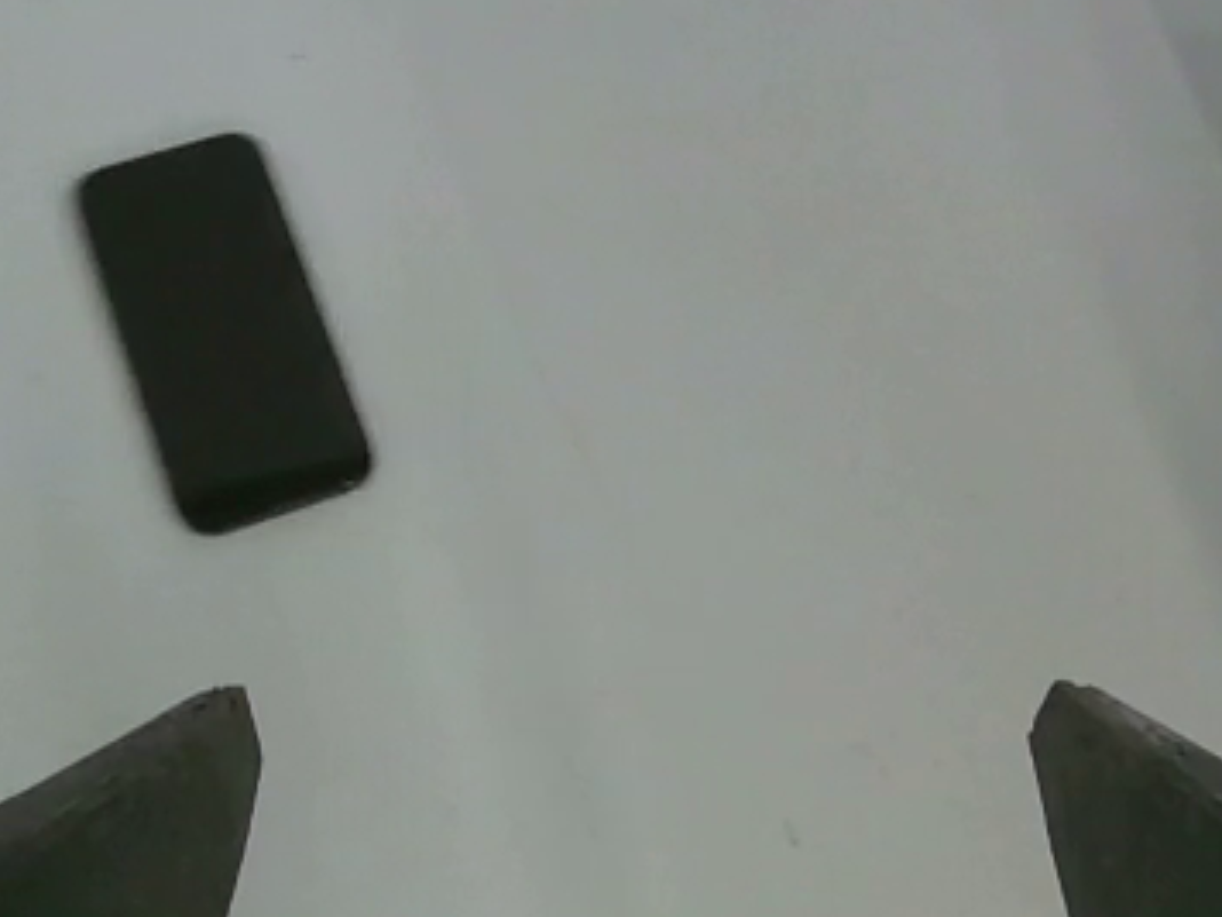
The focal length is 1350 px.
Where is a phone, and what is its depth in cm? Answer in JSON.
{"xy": [211, 297], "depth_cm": 48.9}
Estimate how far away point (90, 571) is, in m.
0.459
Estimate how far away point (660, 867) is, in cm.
45.8
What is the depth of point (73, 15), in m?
0.520
